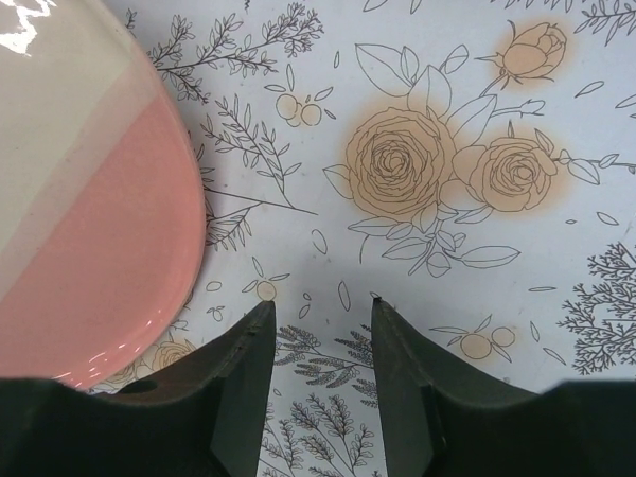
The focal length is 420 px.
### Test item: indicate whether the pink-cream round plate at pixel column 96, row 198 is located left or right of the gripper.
Left.

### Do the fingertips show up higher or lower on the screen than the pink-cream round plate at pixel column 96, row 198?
Lower.

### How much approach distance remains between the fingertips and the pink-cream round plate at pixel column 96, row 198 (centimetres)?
3.6 cm.

